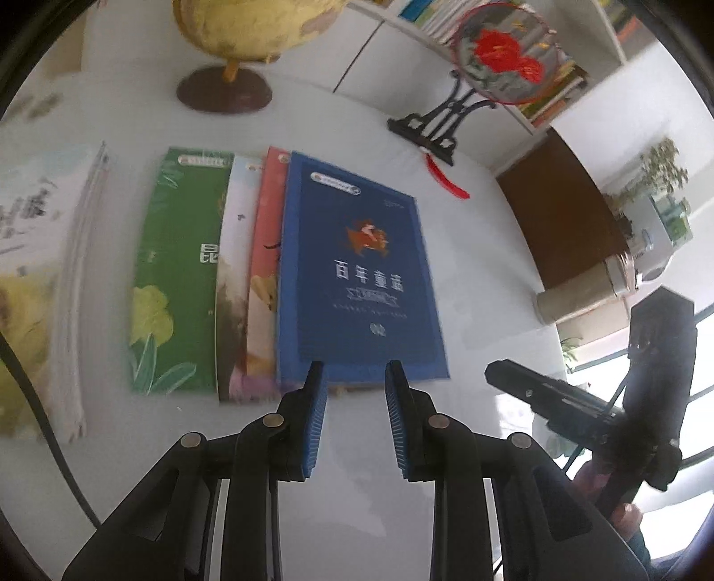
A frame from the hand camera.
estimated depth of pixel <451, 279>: 13.0 inches
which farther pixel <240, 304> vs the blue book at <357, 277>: the blue book at <357, 277>
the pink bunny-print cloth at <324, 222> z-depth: not in view
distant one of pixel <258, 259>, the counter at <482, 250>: the counter at <482, 250>
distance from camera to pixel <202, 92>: 9.0 inches
